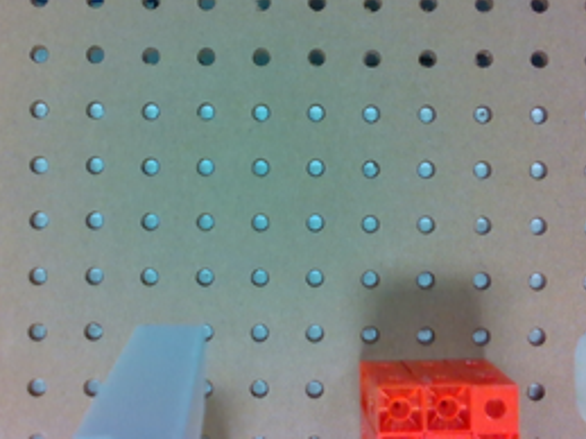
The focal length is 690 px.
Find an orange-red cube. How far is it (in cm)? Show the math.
Pixel: (437, 403)
Endpoints: (363, 399), (519, 399)
Size in pixels = 519 − 363 = 156 px
Actual size ≈ 6.3 cm
Distance from the camera = focal length × actual size ÷ size in pixels = 690 × 6.3 ÷ 156 = 27.9 cm
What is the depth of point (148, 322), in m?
0.32
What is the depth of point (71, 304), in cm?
32.0
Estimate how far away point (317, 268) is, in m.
0.32
